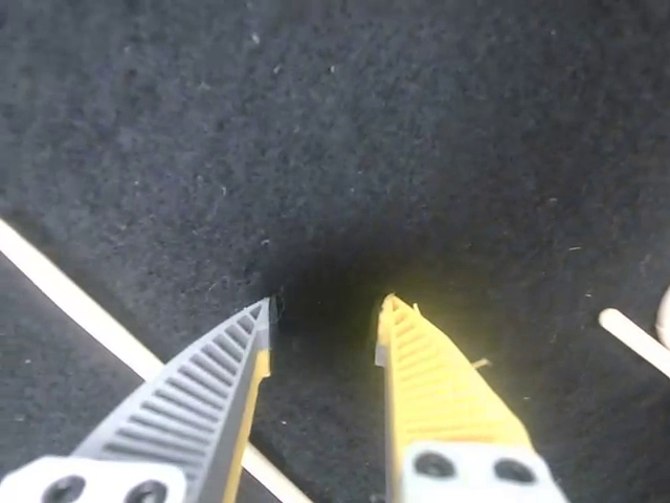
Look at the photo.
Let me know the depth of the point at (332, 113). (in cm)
Somewhere near 9.5 centimeters.
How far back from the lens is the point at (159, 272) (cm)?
10.8 centimeters, roughly.
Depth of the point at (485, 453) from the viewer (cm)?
Approximately 7.5 centimeters.
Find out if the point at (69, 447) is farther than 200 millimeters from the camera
No
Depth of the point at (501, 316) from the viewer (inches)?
Roughly 4.7 inches from the viewpoint.
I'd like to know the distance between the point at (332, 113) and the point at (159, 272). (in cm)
approx 5.2 centimeters
